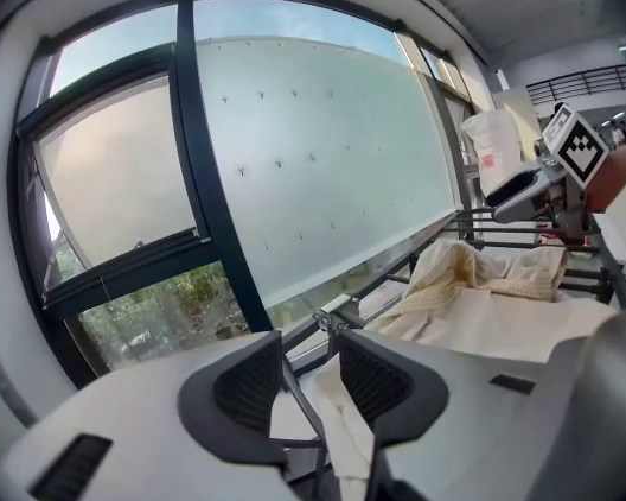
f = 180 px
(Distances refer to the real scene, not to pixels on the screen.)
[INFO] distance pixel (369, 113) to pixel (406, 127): 12.3 inches.
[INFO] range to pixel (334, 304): 12.4 inches.
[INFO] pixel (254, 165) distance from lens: 24.6 inches.
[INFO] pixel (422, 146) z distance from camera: 39.4 inches.
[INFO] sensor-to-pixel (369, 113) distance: 31.5 inches.
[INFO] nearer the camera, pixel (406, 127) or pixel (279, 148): Pixel (279, 148).
